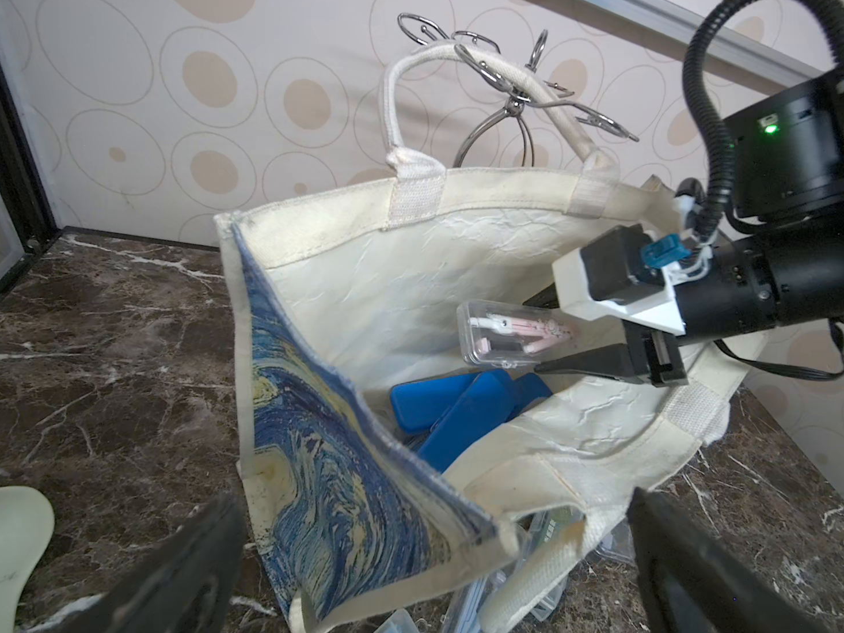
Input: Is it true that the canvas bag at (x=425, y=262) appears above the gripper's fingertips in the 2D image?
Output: yes
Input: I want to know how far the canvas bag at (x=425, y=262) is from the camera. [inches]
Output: 11.1
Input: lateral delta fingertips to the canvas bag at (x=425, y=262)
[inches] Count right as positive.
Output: -0.3
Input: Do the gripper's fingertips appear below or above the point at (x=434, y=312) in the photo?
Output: below
